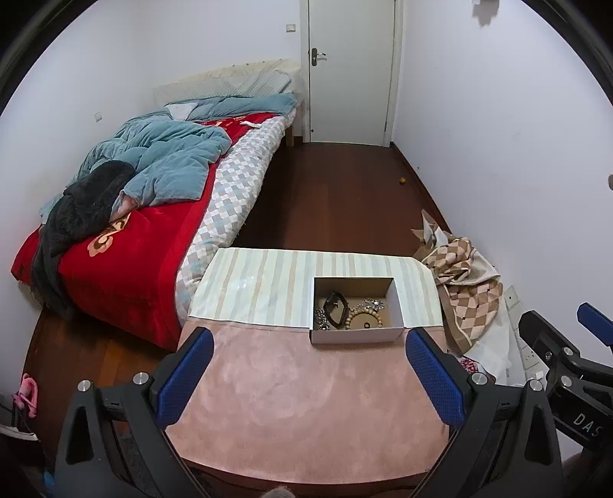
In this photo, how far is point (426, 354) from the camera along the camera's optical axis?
86mm

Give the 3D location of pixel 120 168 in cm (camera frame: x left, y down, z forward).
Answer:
(81.8, -39.5, 71.9)

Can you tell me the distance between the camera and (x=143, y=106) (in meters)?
1.644

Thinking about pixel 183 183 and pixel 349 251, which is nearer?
pixel 183 183

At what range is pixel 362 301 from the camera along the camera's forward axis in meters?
0.510

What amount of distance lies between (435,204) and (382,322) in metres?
1.272

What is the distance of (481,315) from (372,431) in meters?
0.657

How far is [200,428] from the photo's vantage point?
1.049ft

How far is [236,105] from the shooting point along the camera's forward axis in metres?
1.530

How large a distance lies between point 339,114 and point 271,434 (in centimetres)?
243.3

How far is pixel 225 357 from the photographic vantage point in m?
0.423

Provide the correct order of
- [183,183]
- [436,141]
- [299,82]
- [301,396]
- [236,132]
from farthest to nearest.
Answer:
1. [299,82]
2. [436,141]
3. [236,132]
4. [183,183]
5. [301,396]

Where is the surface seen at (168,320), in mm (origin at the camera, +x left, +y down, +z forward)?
(366, 159, 522)

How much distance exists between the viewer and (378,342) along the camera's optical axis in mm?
446

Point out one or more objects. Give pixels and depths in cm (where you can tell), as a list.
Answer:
- dark bangle (335, 308)
- small open cardboard box (356, 337): 42.1 cm
- pink cloth (306, 402): 37.0 cm
- closed door (351, 69): 161.1 cm
- striped mat (260, 287): 53.8 cm
- wooden bead bracelet (364, 318)

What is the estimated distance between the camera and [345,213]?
4.682ft

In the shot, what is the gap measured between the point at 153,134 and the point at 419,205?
170.2cm

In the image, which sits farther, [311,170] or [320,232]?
[311,170]
